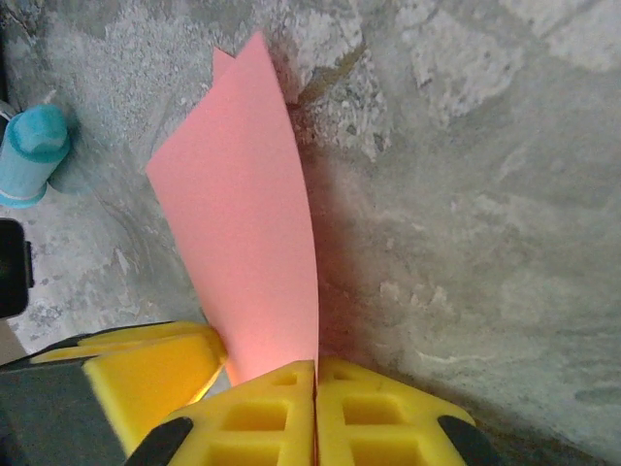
Can you tell me whether point 84,226 or the sheet at 248,223 is closer to the camera? sheet at 248,223
For this image, determine the depth of point 146,183. (in inches) Round it. Number only. 7
Does point 18,75 lie farther from the camera than point 336,24? Reply YES or NO. YES.
